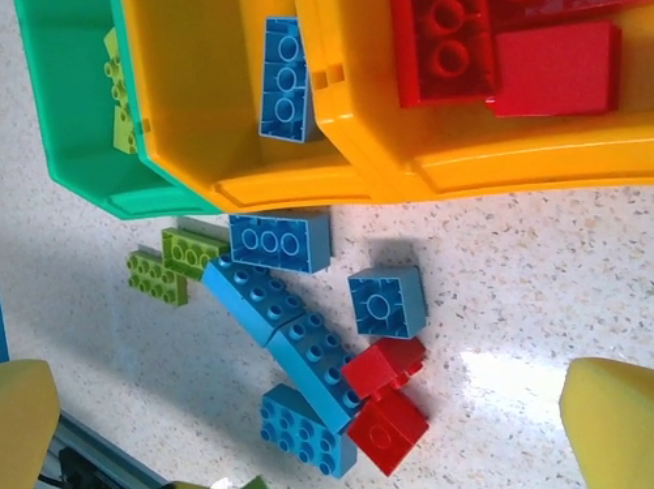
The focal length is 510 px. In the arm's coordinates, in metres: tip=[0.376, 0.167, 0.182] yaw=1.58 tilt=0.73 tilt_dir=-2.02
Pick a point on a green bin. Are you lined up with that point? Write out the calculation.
Green bin: pixel (50, 59)
Where the gripper would land, going straight down: (547, 221)
Offset right in the picture ≈ -0.298 m
Offset up in the picture ≈ 0.086 m
Picture right, in the arm's axes = (cos(yaw), sin(yaw)) = (cos(1.58), sin(1.58)) = (-0.009, 1.000)
Picture up, in the arm's axes = (-sin(yaw), cos(yaw)) = (-1.000, -0.009)
Move = offset right × picture right + offset up × picture up = -0.298 × (-0.009, 1.000) + 0.086 × (-1.000, -0.009) = (-0.083, -0.299) m
Goal = tip + move = (0.376, 0.167) + (-0.083, -0.299) = (0.293, -0.132) m
Length of the move = √((-0.083)² + (-0.299)²) = 0.310 m
Lined up (within 0.02 m)? 0.310 ≥ 0.02, so no
